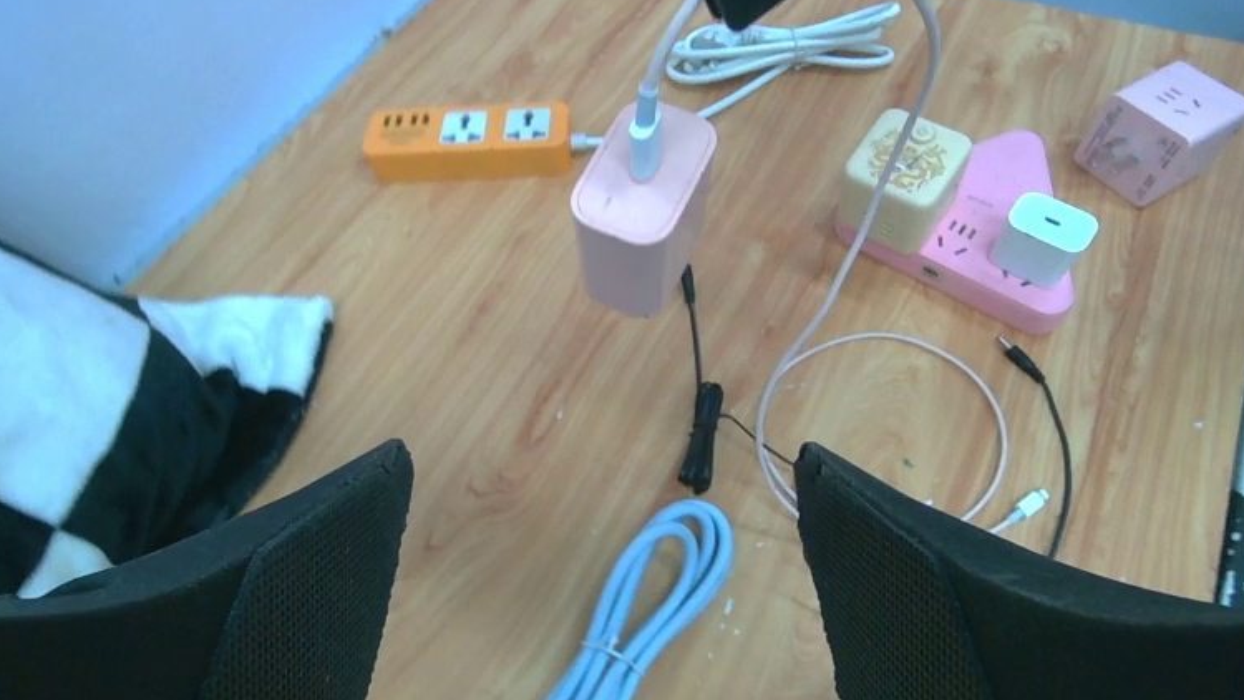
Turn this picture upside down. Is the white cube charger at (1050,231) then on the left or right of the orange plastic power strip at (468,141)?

Left

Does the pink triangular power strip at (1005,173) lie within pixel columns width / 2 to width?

Yes

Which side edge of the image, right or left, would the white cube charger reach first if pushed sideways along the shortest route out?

Right

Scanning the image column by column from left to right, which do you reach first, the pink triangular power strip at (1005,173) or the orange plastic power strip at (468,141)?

The orange plastic power strip

